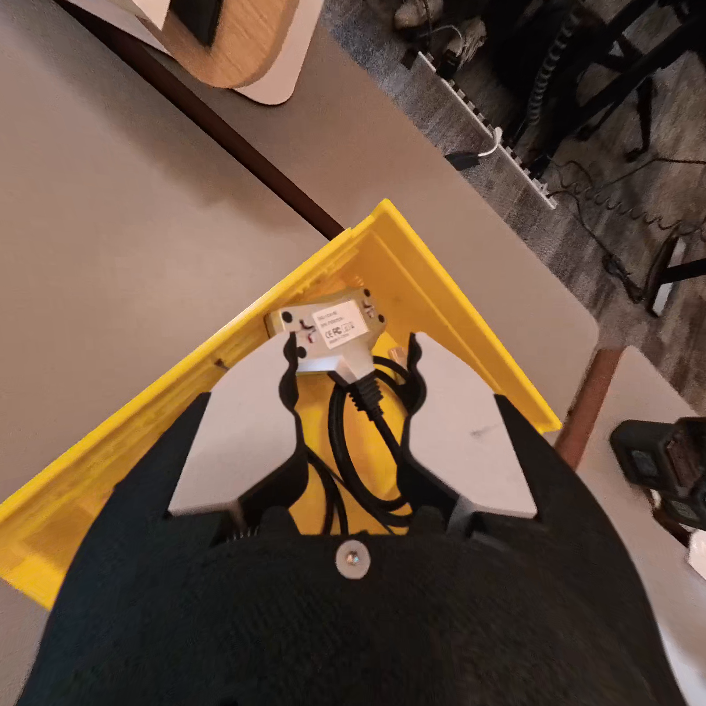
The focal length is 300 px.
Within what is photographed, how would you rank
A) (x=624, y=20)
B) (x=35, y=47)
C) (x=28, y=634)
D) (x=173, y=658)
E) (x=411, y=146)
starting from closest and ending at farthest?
(x=173, y=658)
(x=28, y=634)
(x=35, y=47)
(x=411, y=146)
(x=624, y=20)

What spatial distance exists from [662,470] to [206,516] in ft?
1.562

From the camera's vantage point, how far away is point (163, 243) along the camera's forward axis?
0.236 meters

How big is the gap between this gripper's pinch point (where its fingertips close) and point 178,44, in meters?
0.192

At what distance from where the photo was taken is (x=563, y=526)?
59mm

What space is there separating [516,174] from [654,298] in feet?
3.518

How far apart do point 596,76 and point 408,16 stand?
46.02 inches

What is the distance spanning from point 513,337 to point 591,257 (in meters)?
1.607

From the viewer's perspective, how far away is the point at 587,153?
1551 mm

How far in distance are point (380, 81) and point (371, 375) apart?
1456mm

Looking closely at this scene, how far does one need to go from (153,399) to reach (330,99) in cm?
32.6

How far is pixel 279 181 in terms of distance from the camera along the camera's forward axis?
273 millimetres

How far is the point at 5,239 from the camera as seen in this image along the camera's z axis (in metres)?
0.204

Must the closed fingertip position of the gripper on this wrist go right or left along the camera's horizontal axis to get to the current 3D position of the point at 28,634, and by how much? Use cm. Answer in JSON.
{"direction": "left", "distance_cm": 20.8}

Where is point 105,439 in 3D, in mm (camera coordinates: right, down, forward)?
(-113, 40, 136)

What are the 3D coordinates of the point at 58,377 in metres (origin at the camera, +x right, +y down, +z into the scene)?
(-0.206, 0.017, 0.207)

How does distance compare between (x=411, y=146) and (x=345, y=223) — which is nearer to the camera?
(x=345, y=223)

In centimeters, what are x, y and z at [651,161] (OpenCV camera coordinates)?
(172.1, -110.2, 170.6)

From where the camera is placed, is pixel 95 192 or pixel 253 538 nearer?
pixel 253 538

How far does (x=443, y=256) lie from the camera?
1.079 feet

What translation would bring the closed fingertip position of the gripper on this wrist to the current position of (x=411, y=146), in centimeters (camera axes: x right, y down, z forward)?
(6.5, -21.9, 18.2)

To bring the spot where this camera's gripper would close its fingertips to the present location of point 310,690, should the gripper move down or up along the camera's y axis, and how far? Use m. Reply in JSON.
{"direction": "down", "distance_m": 0.051}

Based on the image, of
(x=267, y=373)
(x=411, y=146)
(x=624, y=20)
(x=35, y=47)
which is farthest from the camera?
(x=624, y=20)

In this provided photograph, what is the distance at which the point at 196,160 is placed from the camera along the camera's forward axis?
9.84 inches

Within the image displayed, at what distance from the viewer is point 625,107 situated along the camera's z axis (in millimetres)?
1694

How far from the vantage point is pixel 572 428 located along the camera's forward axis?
378mm

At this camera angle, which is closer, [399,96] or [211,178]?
[211,178]
